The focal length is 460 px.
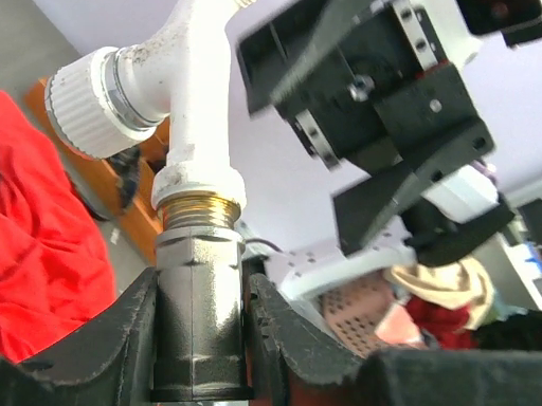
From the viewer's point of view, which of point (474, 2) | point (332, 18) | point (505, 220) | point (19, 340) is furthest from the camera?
point (505, 220)

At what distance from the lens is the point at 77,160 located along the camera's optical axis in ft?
2.10

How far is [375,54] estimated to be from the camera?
0.960ft

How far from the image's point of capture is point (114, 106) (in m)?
0.15

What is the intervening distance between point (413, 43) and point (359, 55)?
0.03m

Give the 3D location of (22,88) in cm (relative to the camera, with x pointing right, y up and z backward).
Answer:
(-36.6, 17.1, -63.8)

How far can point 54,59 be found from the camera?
0.74m

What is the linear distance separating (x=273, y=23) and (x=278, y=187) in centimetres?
69.4

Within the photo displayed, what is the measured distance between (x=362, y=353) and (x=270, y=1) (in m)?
0.80

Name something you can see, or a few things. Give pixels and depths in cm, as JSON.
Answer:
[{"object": "faucet", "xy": [192, 128], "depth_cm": 13.2}]

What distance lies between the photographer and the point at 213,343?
0.11 metres

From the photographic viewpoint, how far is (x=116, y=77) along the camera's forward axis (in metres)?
0.15

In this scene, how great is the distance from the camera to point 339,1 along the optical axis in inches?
9.55

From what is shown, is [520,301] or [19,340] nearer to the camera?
[19,340]

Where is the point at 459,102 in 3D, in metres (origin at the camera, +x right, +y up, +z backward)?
(0.111, 0.060, -0.294)

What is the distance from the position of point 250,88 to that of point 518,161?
2.597ft

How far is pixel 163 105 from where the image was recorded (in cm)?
15.2

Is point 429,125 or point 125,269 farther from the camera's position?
point 125,269
